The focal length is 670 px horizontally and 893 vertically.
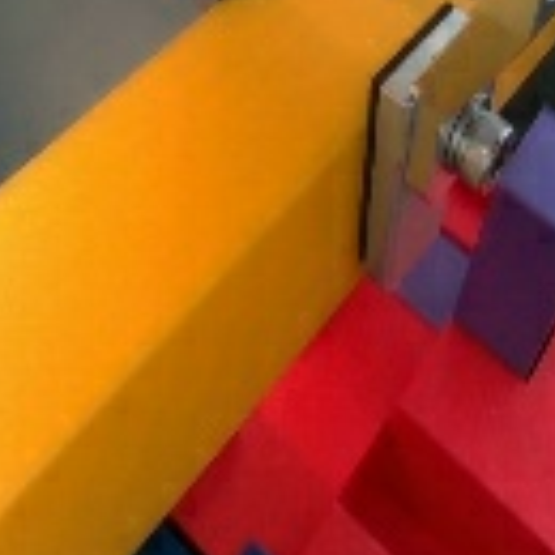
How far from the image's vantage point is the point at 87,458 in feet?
0.297

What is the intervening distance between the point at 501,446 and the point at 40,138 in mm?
253

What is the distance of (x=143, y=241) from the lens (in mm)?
100

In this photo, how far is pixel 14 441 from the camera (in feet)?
0.278

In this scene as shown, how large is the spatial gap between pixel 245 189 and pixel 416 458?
150 mm

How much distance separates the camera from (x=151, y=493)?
0.364ft

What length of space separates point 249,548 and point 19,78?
287 millimetres

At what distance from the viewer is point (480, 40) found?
0.104m

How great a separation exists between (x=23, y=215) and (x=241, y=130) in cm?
3.6

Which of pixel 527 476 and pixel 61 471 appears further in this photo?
pixel 527 476

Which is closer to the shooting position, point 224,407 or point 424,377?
point 224,407

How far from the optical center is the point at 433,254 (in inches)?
10.37

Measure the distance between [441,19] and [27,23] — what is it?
12.85 inches

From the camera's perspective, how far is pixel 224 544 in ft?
0.690

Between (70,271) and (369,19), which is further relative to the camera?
(369,19)

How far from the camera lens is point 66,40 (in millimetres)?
379

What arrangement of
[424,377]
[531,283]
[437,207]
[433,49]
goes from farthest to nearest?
[424,377] → [531,283] → [437,207] → [433,49]

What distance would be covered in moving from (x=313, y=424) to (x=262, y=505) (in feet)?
0.094

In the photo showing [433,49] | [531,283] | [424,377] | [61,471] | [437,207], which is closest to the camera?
[61,471]

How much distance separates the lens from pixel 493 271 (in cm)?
21.3

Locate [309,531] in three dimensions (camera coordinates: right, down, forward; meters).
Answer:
(0.010, 0.062, 0.213)

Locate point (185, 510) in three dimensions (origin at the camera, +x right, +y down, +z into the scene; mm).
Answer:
(-30, 57, 216)

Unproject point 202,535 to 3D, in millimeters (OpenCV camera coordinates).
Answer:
(-24, 62, 212)
